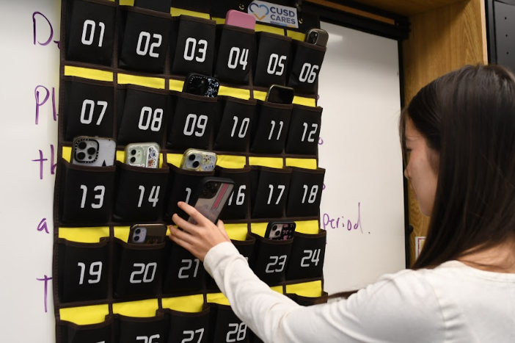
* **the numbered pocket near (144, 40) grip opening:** 0.11 m
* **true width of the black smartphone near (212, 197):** 0.08 m
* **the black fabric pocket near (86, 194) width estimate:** 0.12 m
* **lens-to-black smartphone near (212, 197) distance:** 1.67 m
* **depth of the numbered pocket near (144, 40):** 1.67 m
